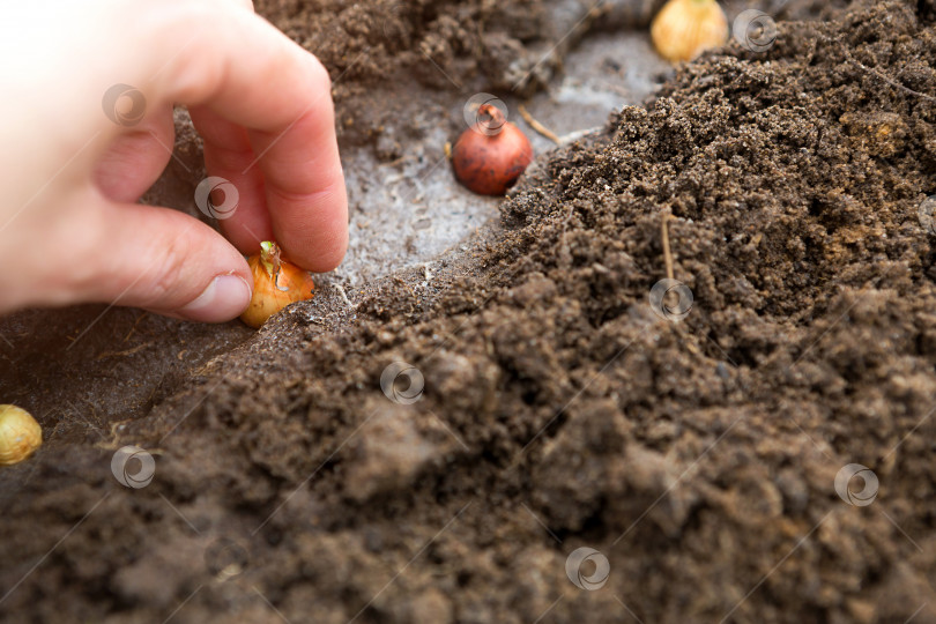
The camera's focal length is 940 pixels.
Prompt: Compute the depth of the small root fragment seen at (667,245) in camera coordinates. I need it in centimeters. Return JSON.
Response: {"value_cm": 18.3}

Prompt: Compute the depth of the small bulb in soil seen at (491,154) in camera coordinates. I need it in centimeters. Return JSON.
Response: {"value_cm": 25.7}

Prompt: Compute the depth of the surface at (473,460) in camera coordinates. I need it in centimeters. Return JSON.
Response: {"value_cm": 16.9}

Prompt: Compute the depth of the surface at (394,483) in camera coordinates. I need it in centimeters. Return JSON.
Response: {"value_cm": 15.9}

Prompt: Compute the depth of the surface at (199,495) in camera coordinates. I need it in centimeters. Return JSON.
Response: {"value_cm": 16.4}

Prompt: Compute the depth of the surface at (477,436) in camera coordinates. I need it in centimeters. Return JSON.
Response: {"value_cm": 16.7}

